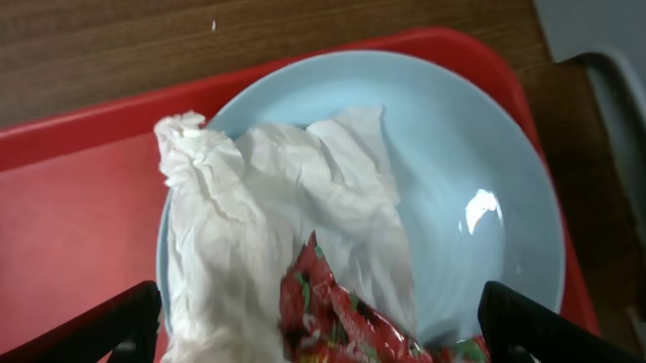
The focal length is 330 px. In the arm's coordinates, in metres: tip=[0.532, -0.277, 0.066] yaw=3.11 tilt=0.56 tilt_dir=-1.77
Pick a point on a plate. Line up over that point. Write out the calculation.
Plate: at (474, 160)
Spot straight below the gripper: (311, 276)
Gap right in the image ≈ 0.083 m
Gap up in the image ≈ 0.053 m
Image right, in the arm's axes = (cos(yaw), sin(yaw)) = (cos(3.11), sin(3.11)) = (-1.000, 0.032)
Image up, in the arm's axes = (-sin(yaw), cos(yaw)) = (-0.032, -1.000)
Move = gap right × image right + gap up × image up = 0.083 × (-1.000, 0.032) + 0.053 × (-0.032, -1.000) = (-0.085, -0.050) m
New position = tip + move = (0.532, -0.277) + (-0.085, -0.050) = (0.447, -0.327) m
Length of the move = √((-0.085)² + (-0.050)²) = 0.099 m
Already lined up (within 0.02 m)? 0.099 ≥ 0.02, so no
